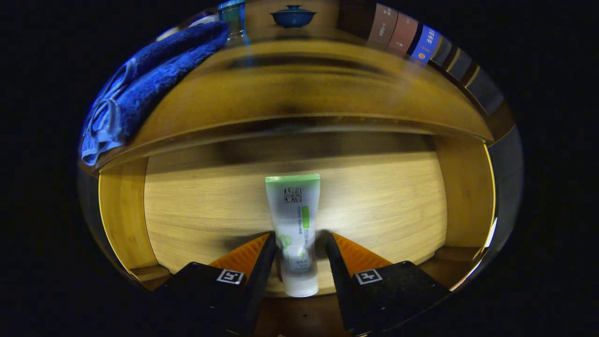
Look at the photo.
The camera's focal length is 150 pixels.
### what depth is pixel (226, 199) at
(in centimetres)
roughly 15.4 centimetres

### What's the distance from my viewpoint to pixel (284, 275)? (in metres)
roughly 0.124 metres

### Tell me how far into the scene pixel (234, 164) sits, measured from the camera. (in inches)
roughly 6.4 inches

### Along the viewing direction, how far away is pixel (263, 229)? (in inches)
roughly 5.9 inches

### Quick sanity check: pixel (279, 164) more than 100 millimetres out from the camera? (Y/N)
Y

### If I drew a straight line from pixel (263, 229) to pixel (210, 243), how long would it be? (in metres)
roughly 0.076 metres

